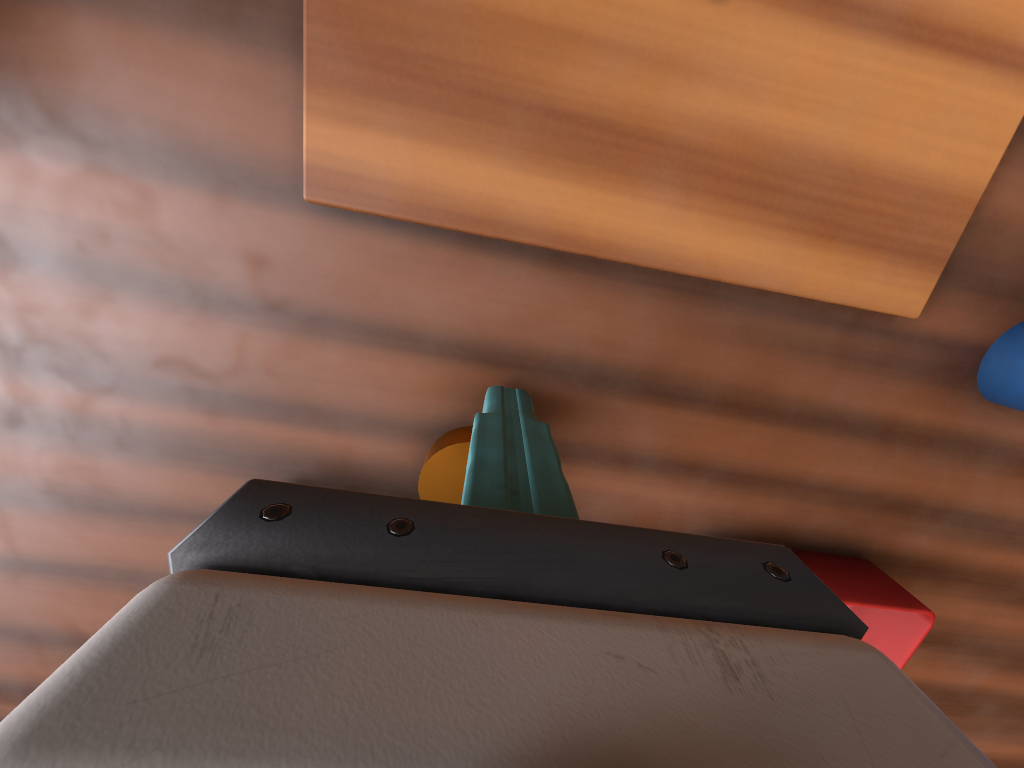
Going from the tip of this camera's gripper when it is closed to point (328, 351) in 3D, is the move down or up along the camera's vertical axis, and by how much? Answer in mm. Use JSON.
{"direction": "up", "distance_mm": 28}

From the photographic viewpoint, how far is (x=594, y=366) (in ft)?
0.61

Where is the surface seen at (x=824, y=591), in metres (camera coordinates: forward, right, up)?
(0.069, 0.058, -0.038)

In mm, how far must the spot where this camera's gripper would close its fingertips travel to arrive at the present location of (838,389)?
175

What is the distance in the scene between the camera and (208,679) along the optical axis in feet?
0.12

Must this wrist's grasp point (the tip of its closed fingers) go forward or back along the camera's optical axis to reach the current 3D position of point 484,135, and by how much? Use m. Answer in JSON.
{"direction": "back", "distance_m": 0.042}

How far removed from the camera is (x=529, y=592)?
57 mm

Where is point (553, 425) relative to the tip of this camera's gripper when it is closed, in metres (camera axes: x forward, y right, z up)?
(0.010, 0.025, -0.009)

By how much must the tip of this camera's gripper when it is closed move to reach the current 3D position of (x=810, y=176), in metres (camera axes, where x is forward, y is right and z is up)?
(-0.032, 0.126, 0.098)

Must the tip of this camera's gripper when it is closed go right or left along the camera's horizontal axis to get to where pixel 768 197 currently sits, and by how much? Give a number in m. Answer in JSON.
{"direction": "right", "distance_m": 0.110}

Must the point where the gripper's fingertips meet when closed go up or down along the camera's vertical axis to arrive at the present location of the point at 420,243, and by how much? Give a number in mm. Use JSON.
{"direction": "up", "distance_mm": 75}

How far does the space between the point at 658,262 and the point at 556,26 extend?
94 mm

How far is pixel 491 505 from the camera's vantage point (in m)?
0.09

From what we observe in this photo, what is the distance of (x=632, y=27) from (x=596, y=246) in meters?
0.07

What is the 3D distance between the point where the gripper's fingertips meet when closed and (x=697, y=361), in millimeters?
100

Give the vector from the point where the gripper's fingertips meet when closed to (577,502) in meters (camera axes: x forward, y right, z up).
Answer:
(0.026, 0.041, -0.055)

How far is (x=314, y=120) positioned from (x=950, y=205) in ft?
0.86

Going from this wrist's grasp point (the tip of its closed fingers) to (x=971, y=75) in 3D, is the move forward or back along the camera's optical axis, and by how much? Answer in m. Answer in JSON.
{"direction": "back", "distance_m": 0.042}

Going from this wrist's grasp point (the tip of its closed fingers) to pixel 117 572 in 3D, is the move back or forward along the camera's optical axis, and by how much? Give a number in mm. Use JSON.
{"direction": "forward", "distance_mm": 30}

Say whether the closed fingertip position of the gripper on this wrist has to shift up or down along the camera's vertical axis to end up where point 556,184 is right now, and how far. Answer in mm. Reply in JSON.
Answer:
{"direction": "up", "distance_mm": 93}
